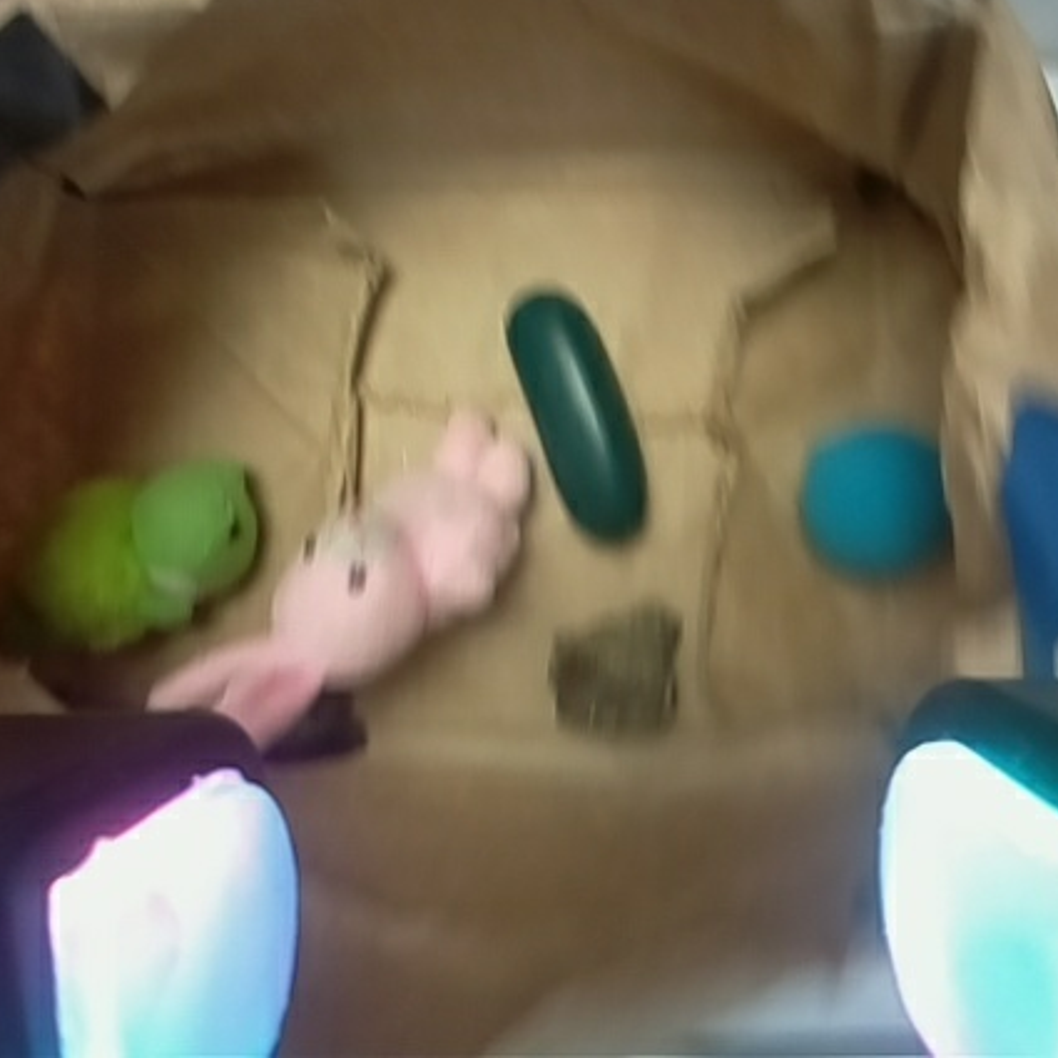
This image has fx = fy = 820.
If I want to set a napkin beside the green plush toy at x=130, y=558 on the side away from the pink plush toy at x=411, y=561, which side of the green plush toy at x=130, y=558 is that in the image, right or left? Answer: left
If the gripper drifted off the pink plush toy at x=411, y=561 and ended up over the green plush toy at x=130, y=558, which way did it drift, right or left? Answer: left
